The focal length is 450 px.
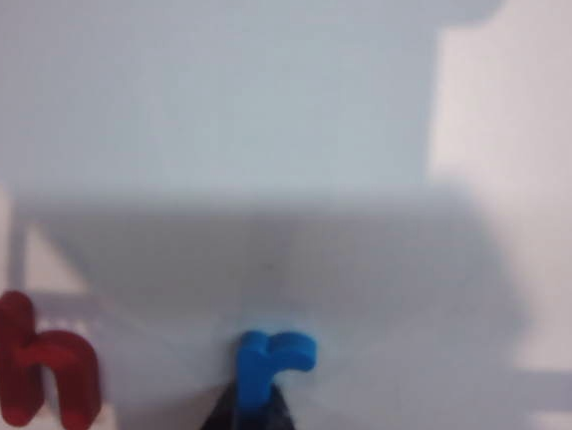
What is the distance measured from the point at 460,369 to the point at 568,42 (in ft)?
0.214

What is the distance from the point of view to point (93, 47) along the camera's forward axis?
0.262 feet

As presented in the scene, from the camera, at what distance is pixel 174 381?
102mm

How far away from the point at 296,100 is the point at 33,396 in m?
0.086

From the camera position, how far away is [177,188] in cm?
8.7

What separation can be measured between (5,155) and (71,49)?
25mm

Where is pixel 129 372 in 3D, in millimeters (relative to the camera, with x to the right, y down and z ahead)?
(-35, 35, 102)

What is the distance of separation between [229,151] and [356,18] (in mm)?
31

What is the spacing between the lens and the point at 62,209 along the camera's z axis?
9.1 centimetres

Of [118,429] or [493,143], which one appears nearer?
[493,143]

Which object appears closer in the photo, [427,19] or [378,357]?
[427,19]

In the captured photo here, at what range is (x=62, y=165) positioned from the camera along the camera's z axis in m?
0.088

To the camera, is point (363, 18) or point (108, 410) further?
point (108, 410)

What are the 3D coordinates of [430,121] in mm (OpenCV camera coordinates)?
(25, -16, 79)

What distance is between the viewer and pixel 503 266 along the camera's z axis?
0.087 metres

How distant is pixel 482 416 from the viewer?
0.324 feet

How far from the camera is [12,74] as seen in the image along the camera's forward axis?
83 mm

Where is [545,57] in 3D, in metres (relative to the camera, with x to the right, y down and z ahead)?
(0.043, -0.026, 0.074)

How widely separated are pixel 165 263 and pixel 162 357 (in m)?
0.023

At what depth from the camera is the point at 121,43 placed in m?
0.079

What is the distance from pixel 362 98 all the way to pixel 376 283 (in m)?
0.036
